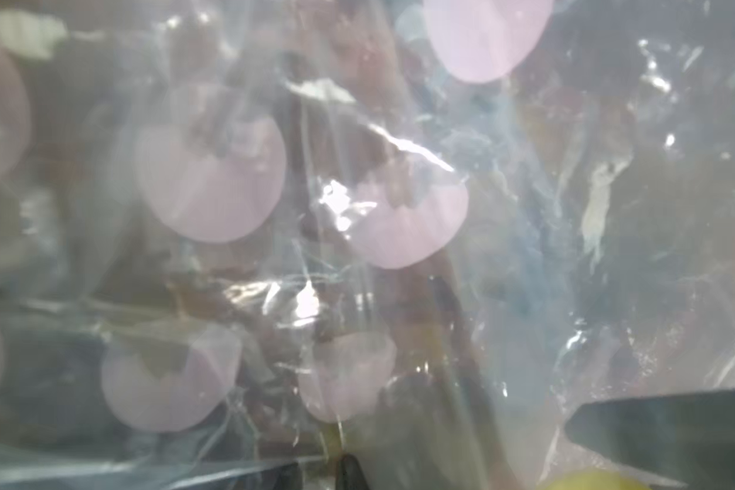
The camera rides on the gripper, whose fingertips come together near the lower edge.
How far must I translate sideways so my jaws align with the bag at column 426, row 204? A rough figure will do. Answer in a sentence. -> Seen from the wrist camera, the bag at column 426, row 204 is offset from the fingertips by 3 centimeters right.
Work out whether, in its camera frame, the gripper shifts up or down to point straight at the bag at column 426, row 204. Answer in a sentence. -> For the jaws to point directly at the bag at column 426, row 204, the camera frame direction is up.
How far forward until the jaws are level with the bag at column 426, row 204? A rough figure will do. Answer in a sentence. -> In the pointing direction, the distance still to close between the jaws and the bag at column 426, row 204 is 3 centimeters.
